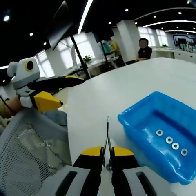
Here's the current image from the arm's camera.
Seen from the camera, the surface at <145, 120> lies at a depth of 175 mm.
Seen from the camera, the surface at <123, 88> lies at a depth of 364 mm.
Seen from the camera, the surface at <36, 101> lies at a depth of 107 mm.
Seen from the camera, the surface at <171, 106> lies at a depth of 133 mm.
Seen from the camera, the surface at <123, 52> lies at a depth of 3947 mm.
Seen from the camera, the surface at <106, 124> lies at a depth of 217 mm.
